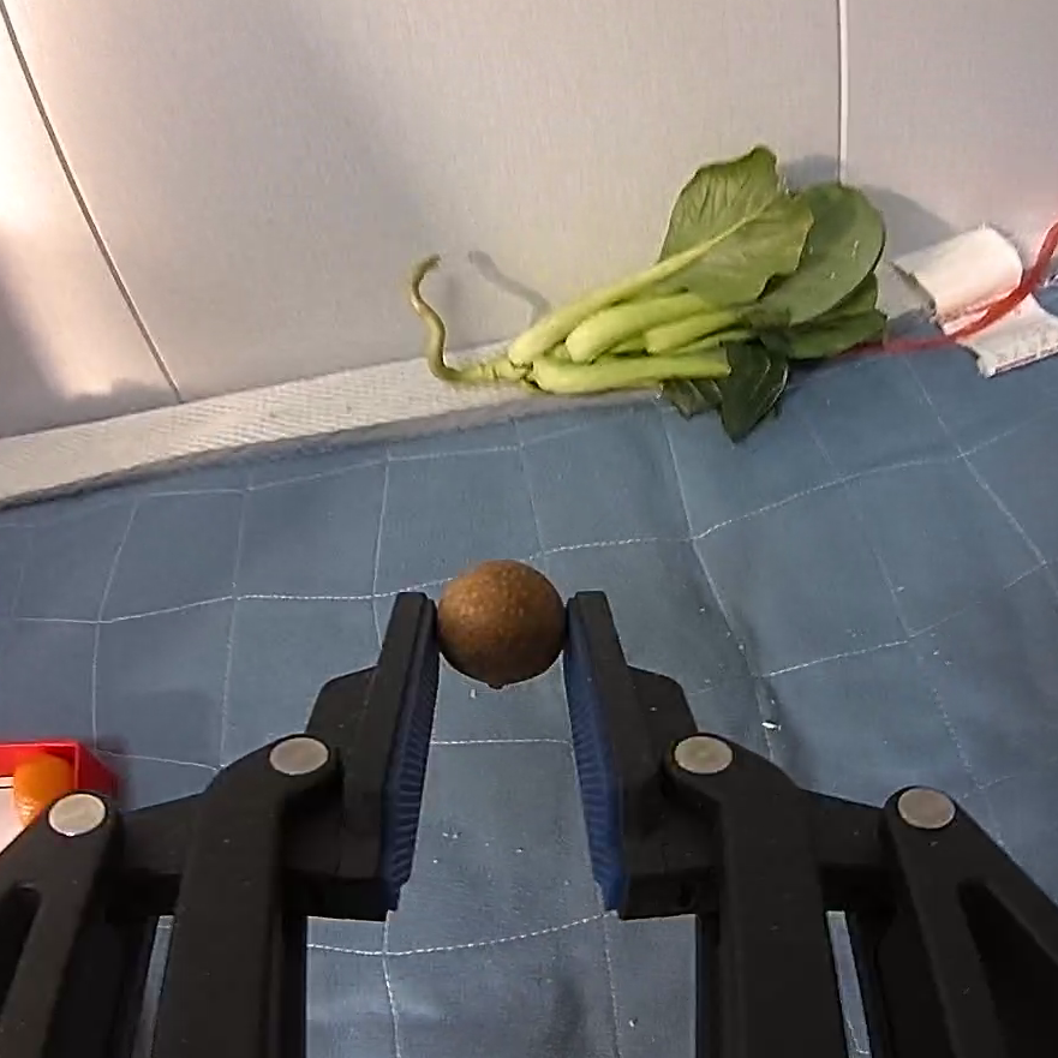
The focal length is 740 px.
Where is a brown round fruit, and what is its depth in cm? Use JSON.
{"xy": [502, 622], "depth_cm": 11.2}
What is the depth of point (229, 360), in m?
0.40
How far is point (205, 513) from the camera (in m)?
0.34
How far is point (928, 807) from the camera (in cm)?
6.5
